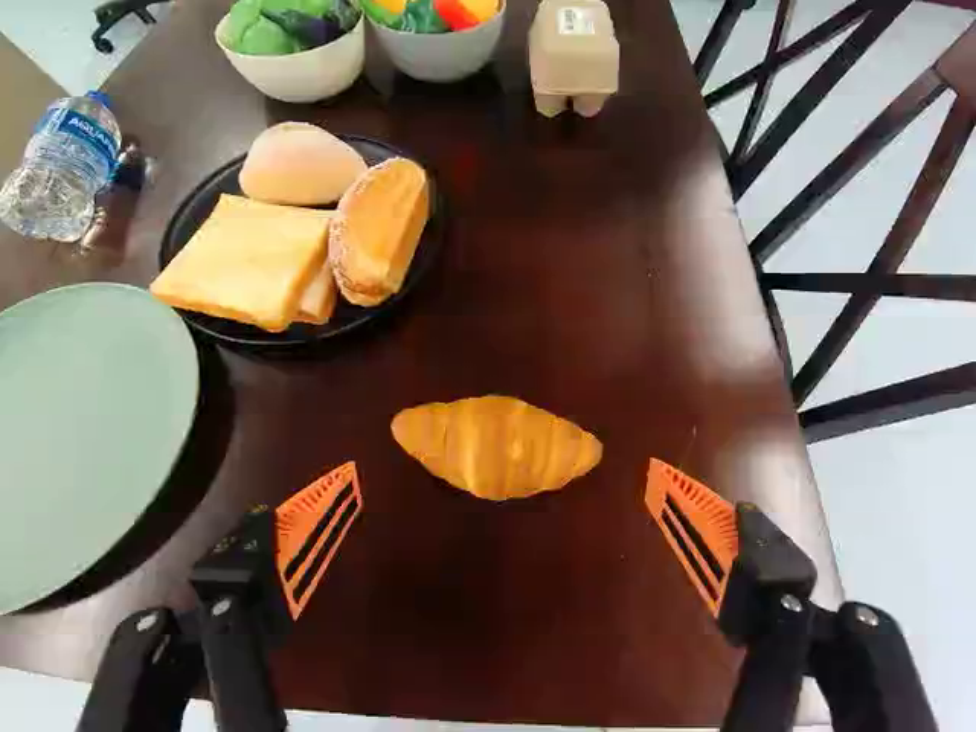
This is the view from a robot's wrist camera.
Hey, how wide's the golden croissant (metres)?
0.066 m

Which one's nearer, the egg carton or the empty pale green plate?
the empty pale green plate

How far from the camera would you say the golden croissant is (metres)?
0.226 m

